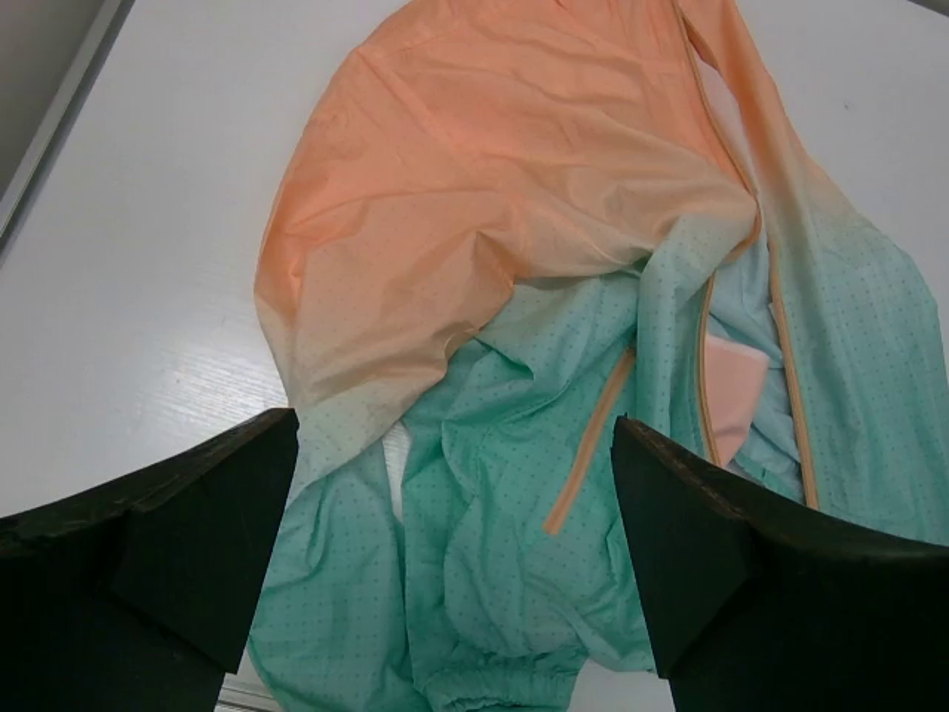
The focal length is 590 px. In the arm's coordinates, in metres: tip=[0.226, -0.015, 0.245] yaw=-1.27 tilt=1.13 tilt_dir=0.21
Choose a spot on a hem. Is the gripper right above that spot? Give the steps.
Hem: pixel (490, 675)
Going straight down, the gripper lands at: (392, 471)
Gap right in the picture ≈ 0.061 m
Gap up in the picture ≈ -0.117 m
Picture right, in the arm's axes = (cos(yaw), sin(yaw)) = (cos(-1.27), sin(-1.27)) = (0.296, -0.955)
Picture up, in the arm's axes = (-sin(yaw), cos(yaw)) = (0.955, 0.296)
Move = gap right × picture right + gap up × picture up = 0.061 × (0.296, -0.955) + (-0.117) × (0.955, 0.296) = (-0.094, -0.093) m
Goal = tip + move = (0.226, -0.015) + (-0.094, -0.093) = (0.132, -0.108) m
Length of the move = √((-0.094)² + (-0.093)²) = 0.132 m
Lined up (within 0.02 m)? 0.132 ≥ 0.02, so no
